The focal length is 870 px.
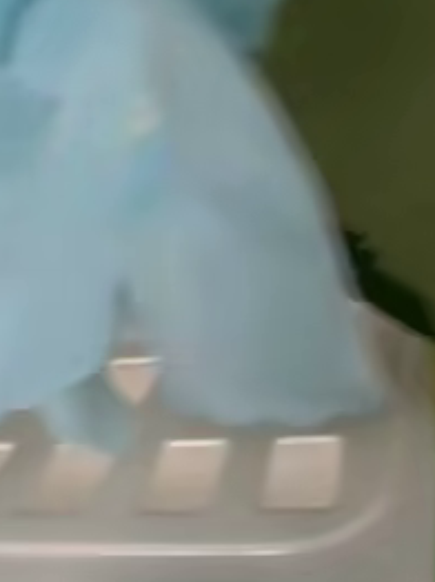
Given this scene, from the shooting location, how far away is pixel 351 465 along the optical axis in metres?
0.262

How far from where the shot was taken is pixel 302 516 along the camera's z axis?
0.271 meters

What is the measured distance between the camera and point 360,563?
27.2cm

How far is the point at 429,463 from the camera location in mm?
256

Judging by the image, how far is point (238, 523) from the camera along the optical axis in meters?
0.277

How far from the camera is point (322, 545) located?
27.3 cm
